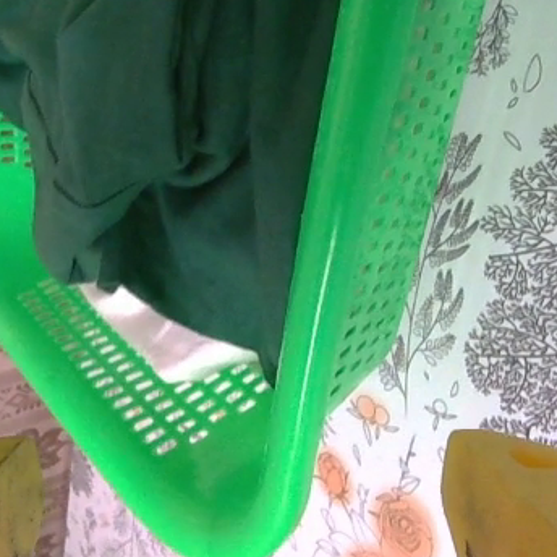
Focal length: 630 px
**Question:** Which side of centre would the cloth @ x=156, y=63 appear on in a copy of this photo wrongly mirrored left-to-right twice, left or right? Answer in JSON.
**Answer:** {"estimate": "left"}

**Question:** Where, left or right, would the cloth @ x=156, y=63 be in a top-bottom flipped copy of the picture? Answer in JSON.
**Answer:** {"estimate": "left"}

